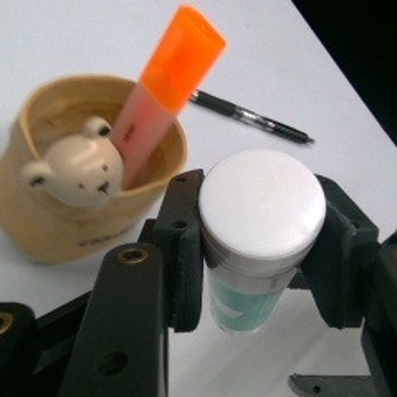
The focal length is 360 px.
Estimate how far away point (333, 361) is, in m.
0.269
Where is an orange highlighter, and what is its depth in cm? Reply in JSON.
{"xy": [169, 81], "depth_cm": 15.9}
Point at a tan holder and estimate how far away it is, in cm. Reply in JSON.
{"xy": [50, 228], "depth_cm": 16.2}
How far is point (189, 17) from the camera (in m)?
0.145
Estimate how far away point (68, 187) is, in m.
0.124
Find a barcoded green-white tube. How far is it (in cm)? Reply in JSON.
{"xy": [255, 237], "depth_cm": 8.4}
